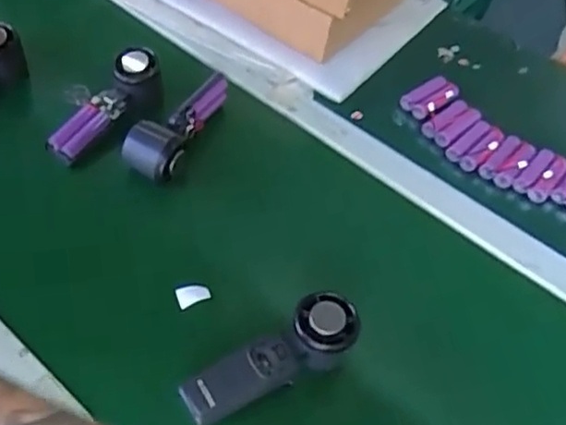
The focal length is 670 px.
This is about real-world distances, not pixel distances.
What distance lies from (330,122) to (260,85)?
11.0 centimetres

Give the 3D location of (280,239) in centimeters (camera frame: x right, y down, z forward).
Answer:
(-0.6, 3.1, 77.8)

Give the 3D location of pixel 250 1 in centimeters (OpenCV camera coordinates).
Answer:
(-4.3, -26.3, 83.1)

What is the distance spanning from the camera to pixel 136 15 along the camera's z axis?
850 mm

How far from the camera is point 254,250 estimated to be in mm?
770

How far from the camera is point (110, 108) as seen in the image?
2.382 feet

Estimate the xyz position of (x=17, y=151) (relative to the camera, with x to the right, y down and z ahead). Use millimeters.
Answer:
(-291, -67, 694)

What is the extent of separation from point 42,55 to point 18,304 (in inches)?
15.87

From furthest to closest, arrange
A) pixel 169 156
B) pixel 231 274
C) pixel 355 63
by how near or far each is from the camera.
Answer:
pixel 355 63 > pixel 231 274 > pixel 169 156

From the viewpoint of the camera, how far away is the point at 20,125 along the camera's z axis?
71.9 centimetres

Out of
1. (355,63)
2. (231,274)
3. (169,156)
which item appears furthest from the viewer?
(355,63)

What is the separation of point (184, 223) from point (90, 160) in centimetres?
12.6

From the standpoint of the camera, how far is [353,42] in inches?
34.73

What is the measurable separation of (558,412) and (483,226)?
0.19 m

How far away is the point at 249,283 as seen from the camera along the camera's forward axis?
0.77m

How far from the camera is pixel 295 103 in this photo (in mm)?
821

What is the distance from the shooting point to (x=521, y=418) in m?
0.70

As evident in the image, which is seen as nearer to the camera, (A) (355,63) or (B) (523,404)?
(B) (523,404)

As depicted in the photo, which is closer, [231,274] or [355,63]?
[231,274]

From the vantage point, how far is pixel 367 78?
868 mm

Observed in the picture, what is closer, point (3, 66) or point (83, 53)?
point (3, 66)

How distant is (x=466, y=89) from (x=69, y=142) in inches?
21.00

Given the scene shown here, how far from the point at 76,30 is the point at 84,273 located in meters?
0.38
